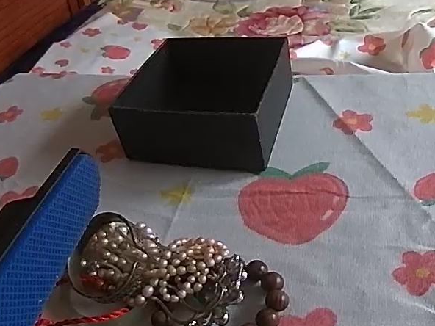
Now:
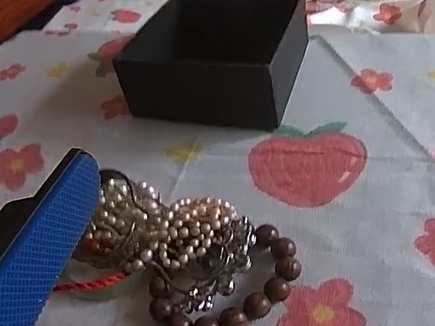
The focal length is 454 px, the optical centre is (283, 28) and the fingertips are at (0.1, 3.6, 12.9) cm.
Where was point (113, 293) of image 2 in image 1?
[118, 325]
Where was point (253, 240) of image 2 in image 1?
[245, 275]
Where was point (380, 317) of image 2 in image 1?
out of view
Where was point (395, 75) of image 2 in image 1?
[375, 115]
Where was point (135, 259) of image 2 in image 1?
[137, 295]
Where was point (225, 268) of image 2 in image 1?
[220, 301]
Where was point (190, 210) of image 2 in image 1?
[186, 249]
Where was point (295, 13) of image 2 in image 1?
[279, 61]
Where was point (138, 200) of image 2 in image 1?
[138, 240]
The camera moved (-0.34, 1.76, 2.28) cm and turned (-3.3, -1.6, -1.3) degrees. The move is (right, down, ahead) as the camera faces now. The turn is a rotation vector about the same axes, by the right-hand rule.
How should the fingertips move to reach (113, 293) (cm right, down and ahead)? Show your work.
Match in image 1: (118, 325)
Lens distortion: too large to triangulate
Depth by eye ≈ 20.9 cm
Right of the camera ≈ -9.5 cm
Down from the camera ≈ 14.8 cm
From the fingertips = (right, down, depth) − fingertips = (-9.5, 14.8, 20.9) − (0.1, 3.6, 12.9) = (-9.6, 11.2, 8.0) cm
Is that point where the fingertips would close? no
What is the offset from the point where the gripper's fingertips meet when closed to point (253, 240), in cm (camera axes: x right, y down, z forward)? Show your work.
Match in image 1: (245, 275)
Lens distortion: too large to triangulate
Depth by eye ≈ 21.9 cm
Right of the camera ≈ -1.5 cm
Down from the camera ≈ 11.1 cm
From the fingertips = (right, down, depth) − fingertips = (-1.5, 11.1, 21.9) − (0.1, 3.6, 12.9) = (-1.6, 7.5, 9.0) cm
Is that point where the fingertips would close? no
